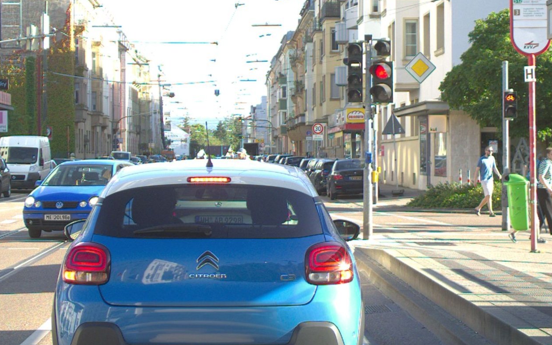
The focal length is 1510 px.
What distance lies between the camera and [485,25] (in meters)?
52.6

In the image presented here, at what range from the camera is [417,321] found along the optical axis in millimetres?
13755

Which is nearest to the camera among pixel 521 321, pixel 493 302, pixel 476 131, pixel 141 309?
pixel 141 309

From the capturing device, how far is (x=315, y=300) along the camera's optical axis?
25.5 feet

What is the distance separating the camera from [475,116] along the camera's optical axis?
172 ft

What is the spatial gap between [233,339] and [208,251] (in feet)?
1.54

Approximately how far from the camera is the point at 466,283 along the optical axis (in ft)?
46.9

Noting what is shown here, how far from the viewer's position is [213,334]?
7708 mm

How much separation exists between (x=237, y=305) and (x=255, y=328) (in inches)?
6.1

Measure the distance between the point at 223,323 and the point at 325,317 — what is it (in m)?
0.53

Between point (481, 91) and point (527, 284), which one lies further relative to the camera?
point (481, 91)

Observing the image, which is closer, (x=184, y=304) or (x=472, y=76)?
(x=184, y=304)

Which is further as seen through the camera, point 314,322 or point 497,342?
point 497,342

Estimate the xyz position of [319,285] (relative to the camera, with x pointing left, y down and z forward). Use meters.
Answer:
(-0.22, 0.58, 7.82)

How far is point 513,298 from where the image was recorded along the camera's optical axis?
12.8m

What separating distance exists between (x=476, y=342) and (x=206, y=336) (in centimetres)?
412

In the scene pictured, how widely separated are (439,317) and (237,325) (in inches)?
219

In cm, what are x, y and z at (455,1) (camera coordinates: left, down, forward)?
(-652, -615, 5486)

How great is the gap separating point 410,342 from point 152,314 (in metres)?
5.08

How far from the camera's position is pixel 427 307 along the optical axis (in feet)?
46.0

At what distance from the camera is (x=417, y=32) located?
61.1 meters

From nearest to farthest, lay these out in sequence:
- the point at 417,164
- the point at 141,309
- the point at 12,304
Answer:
the point at 141,309, the point at 12,304, the point at 417,164

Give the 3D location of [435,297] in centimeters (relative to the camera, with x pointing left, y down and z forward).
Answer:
(-156, 122, 1484)
